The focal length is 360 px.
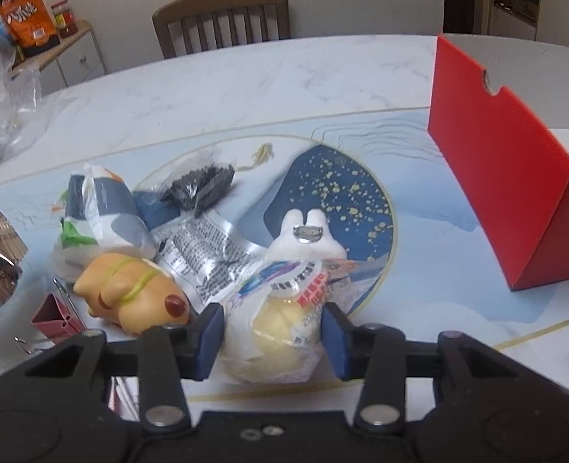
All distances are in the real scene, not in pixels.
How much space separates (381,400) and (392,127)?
1.144 ft

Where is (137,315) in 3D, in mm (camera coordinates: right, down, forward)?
(-85, 49, 197)

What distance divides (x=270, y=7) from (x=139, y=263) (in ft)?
3.695

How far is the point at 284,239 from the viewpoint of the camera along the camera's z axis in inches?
9.48

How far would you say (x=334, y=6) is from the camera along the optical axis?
1.088 metres

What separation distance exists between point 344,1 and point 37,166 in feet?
3.651

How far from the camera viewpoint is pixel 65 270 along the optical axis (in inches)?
9.27

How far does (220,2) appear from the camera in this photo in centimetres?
101.1

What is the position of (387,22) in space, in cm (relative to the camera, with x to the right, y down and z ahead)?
(38.1, -75.3, 113.7)

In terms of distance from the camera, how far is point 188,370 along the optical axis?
0.311 ft

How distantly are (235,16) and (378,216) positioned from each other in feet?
3.623

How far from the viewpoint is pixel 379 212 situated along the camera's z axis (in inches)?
11.18

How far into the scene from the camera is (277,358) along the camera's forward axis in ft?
0.423

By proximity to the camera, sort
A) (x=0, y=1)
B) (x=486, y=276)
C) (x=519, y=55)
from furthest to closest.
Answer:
(x=0, y=1)
(x=519, y=55)
(x=486, y=276)

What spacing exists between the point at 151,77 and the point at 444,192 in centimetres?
49.9

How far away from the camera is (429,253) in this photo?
0.825 ft

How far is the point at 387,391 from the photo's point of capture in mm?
65

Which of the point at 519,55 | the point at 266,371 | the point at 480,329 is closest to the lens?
the point at 266,371

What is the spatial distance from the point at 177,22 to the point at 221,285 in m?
1.146

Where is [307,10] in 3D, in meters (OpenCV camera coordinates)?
(0.085, -0.760, 1.095)

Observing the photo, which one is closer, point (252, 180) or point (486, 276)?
point (486, 276)

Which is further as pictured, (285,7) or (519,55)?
(285,7)

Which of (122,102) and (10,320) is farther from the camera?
(122,102)
